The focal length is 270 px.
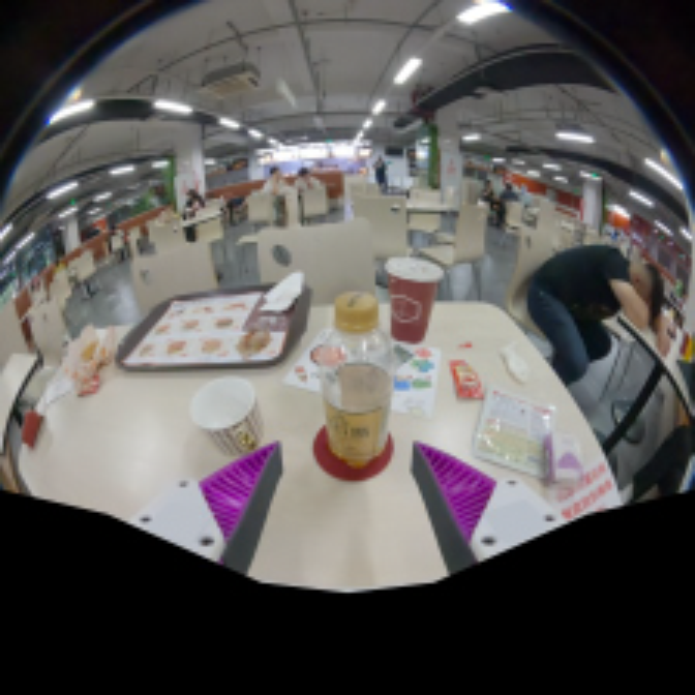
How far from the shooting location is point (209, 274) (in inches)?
29.49

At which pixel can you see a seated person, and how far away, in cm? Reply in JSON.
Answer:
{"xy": [578, 302], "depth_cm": 81.1}

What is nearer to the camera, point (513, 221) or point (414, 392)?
point (414, 392)

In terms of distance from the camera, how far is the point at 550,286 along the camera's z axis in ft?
2.995

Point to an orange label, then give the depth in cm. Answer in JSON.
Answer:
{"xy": [358, 429], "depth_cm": 20.3}

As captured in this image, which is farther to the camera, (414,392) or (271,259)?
(271,259)

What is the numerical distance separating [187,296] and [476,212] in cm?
174.9

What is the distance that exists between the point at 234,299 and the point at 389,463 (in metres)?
0.513

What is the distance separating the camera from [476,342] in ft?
1.456

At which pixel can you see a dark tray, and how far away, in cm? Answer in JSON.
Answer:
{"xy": [206, 330], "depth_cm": 49.0}

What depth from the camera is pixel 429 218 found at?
8.149ft

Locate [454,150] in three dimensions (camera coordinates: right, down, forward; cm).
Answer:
(253.3, -470.4, 484.6)

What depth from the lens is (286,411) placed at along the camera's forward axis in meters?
0.335

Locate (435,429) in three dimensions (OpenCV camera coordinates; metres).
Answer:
(0.104, 0.100, 0.303)

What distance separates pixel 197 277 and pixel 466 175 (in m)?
7.486

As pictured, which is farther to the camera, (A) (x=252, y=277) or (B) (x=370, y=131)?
(B) (x=370, y=131)

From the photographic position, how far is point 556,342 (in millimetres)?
874

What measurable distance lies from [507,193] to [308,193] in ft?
13.313

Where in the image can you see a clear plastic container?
(516,435)

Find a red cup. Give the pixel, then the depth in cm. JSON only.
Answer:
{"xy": [411, 299], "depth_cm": 39.3}

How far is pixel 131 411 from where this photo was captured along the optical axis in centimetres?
31.9

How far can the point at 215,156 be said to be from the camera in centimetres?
540.3

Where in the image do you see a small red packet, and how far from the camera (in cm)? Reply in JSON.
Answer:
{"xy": [463, 380], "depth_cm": 36.5}
